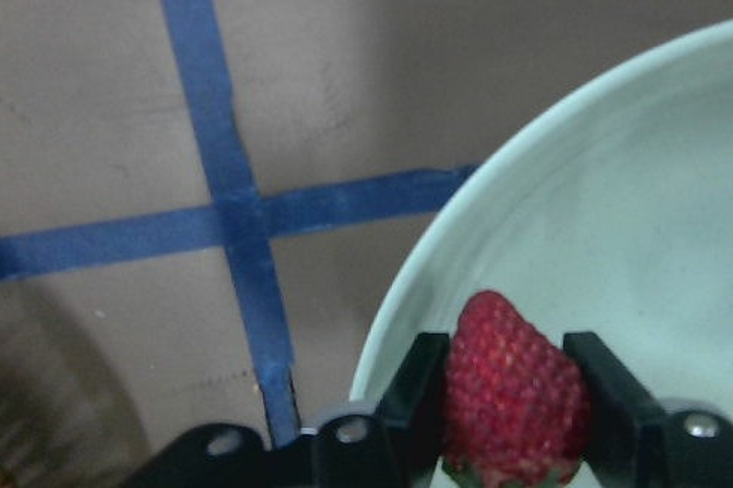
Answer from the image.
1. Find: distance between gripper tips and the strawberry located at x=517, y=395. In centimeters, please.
About 3.4 centimeters straight-line.
